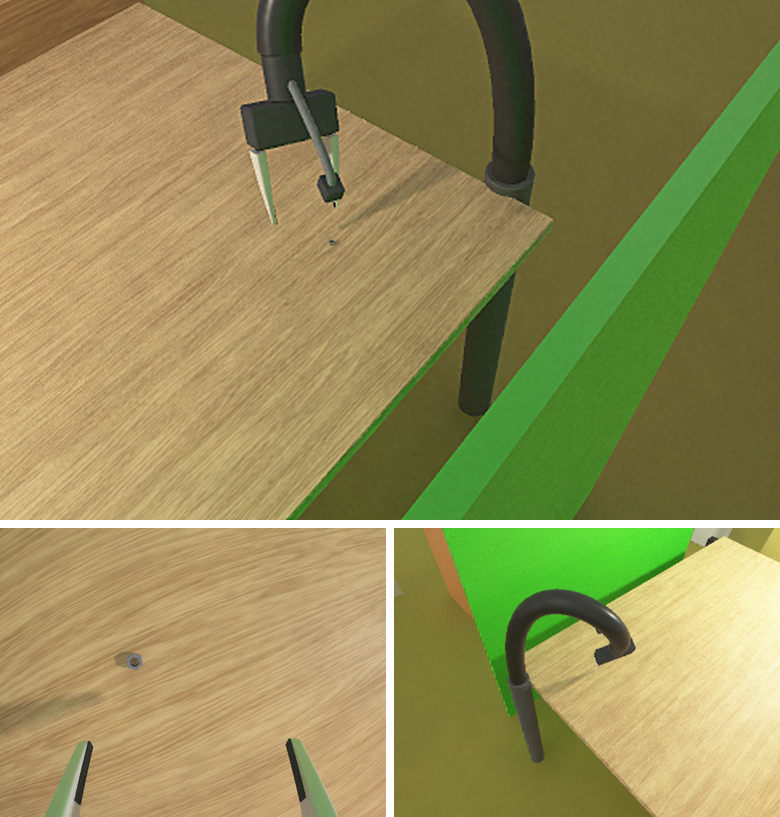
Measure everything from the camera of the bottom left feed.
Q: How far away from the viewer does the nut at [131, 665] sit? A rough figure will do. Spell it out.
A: sixteen centimetres
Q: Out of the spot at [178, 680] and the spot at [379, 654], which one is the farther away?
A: the spot at [379, 654]
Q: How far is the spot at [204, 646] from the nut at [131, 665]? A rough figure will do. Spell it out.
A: five centimetres
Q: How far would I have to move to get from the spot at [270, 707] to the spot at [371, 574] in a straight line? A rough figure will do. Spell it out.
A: fifteen centimetres
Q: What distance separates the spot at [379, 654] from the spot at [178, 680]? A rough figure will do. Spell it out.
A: twenty centimetres
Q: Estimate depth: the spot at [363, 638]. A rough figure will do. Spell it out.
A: nineteen centimetres
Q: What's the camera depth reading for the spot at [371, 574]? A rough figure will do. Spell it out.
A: eighteen centimetres
